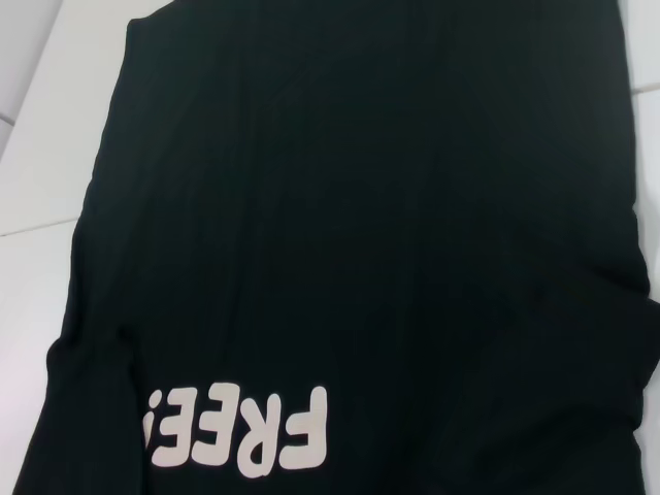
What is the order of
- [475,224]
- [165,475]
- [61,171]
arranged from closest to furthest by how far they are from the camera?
[475,224] → [165,475] → [61,171]

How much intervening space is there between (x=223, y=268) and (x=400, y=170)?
0.16 m

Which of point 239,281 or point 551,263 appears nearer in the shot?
point 551,263

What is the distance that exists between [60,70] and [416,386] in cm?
69.0

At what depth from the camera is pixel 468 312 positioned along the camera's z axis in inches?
13.39

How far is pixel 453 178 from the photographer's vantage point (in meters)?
0.38

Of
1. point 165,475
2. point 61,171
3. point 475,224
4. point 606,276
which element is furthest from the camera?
point 61,171

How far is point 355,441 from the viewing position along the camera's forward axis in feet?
1.16

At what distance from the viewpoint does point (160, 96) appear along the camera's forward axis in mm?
631

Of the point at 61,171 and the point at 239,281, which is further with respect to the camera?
the point at 61,171

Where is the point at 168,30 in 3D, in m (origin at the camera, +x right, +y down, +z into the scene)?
(-0.179, -0.235, 0.674)

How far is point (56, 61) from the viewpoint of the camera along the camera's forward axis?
0.83 meters

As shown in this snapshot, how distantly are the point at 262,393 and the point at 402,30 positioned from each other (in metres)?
0.28

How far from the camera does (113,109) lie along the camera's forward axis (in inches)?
26.70

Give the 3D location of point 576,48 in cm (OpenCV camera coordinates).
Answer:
(14.0, -11.7, 36.7)

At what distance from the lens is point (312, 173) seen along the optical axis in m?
0.46

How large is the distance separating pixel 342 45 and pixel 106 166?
290mm

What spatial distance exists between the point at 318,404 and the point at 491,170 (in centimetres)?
17.4

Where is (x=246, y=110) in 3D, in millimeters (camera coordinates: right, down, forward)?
(-76, -119, 535)

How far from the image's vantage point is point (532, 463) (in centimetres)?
29.2

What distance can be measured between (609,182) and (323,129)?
0.22m

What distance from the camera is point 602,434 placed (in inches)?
10.97

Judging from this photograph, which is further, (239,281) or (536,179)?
(239,281)
